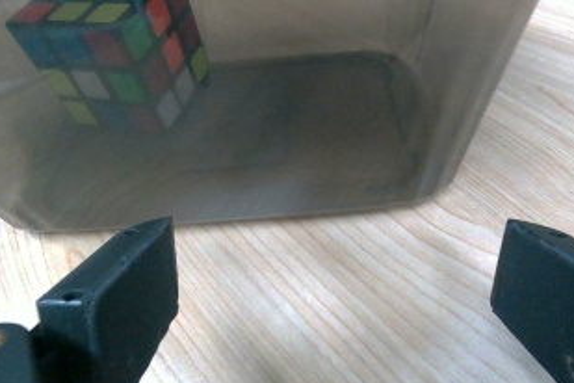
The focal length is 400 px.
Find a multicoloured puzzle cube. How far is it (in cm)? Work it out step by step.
Pixel: (116, 51)
Endpoints: (36, 66), (207, 66)
Size in pixels = 207 - 36 = 171 px
Actual size: about 4.3 cm
Distance = focal length * actual size / size in pixels = 400 * 4.3 / 171 = 10.1 cm
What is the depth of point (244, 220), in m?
0.167
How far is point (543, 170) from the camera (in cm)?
17.0
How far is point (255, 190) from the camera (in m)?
0.148
